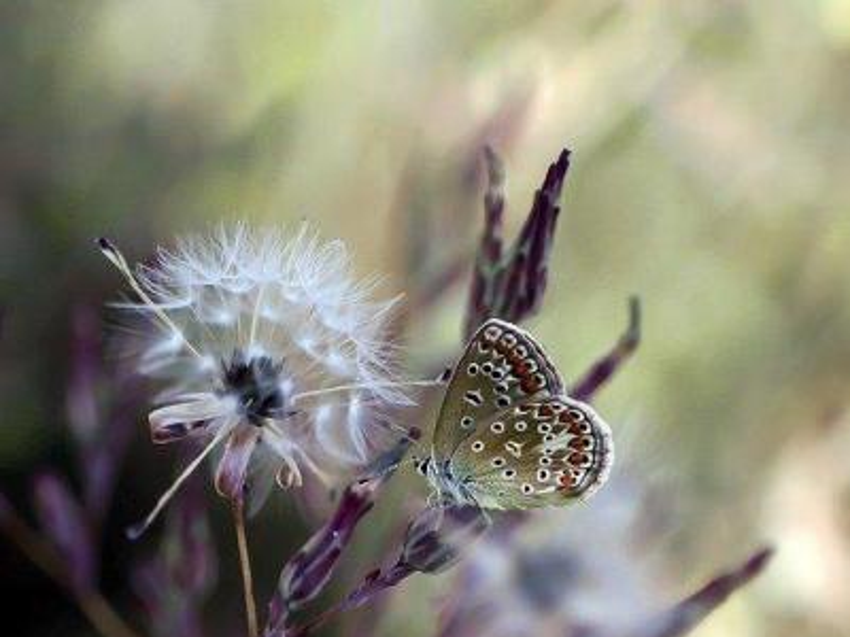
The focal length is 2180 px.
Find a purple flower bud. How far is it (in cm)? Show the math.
Position in the image: (525, 255)
Endpoints: (470, 334), (562, 151)
Span in pixels = sqrt((562 - 470)^2 + (334 - 151)^2) = 205 px
Actual span ≈ 1.6 cm
Distance from the camera = focal length * actual span / span in pixels = 2180 * 1.6 / 205 = 17.0 cm
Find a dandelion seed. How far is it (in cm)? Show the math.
Position in the image: (262, 353)
Endpoints: (100, 243), (368, 455)
Span in pixels = sqrt((368 - 100)^2 + (455 - 243)^2) = 342 px
Actual span ≈ 2.7 cm
Distance from the camera = focal length * actual span / span in pixels = 2180 * 2.7 / 342 = 17.2 cm
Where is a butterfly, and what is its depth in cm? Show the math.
Position in the image: (513, 429)
Endpoints: (462, 355), (564, 504)
Span in pixels = sqrt((564 - 462)^2 + (504 - 355)^2) = 181 px
Actual span ≈ 1.4 cm
Distance from the camera = focal length * actual span / span in pixels = 2180 * 1.4 / 181 = 16.9 cm
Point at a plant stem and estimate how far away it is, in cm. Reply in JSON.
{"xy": [245, 574], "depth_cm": 16.3}
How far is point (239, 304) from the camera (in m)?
0.176
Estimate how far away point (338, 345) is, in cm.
17.3
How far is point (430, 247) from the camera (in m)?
0.228
